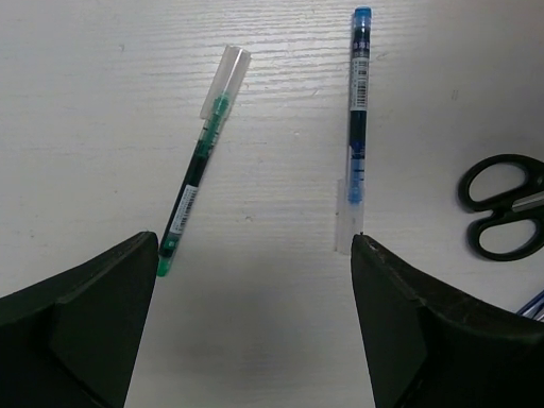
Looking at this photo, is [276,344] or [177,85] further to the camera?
[276,344]

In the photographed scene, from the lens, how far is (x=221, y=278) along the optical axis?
257mm

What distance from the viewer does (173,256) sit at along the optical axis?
0.255m

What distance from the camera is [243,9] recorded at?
0.780 feet

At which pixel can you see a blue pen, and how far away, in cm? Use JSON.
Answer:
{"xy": [358, 113], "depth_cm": 24.0}

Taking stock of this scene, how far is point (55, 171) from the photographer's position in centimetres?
24.7

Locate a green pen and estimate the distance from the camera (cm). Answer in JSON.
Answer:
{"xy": [201, 166], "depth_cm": 24.4}

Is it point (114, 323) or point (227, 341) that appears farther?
point (227, 341)

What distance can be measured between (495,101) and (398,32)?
0.233 ft

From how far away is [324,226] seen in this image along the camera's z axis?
25.4 cm

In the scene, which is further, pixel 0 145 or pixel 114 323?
pixel 0 145

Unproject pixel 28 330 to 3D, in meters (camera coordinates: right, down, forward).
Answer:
(-0.042, 0.022, 0.072)

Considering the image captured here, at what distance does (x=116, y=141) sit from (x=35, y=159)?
0.050m

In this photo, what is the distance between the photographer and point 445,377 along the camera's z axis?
0.070m

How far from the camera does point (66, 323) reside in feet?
0.279

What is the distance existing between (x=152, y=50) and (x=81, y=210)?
105mm

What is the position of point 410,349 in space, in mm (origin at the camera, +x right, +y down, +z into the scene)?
(29, 30, 86)

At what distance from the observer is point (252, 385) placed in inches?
10.50

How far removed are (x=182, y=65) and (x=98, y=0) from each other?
0.061m
